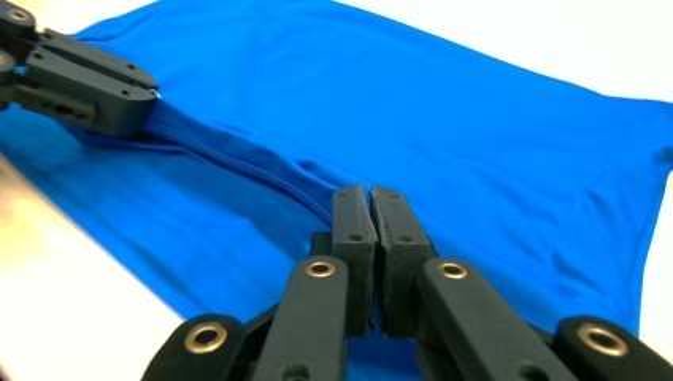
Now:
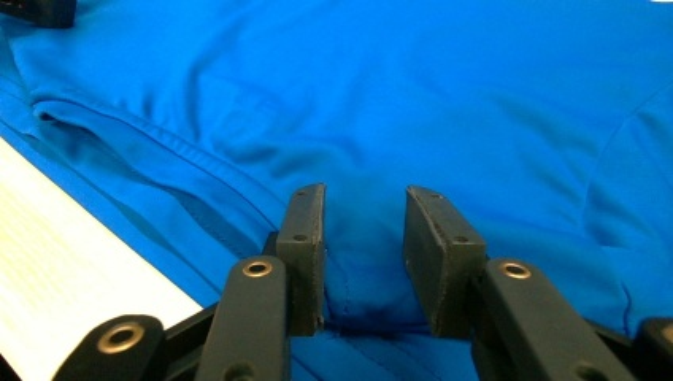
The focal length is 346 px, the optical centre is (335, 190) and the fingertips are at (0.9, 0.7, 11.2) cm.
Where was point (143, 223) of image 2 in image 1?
[159, 265]
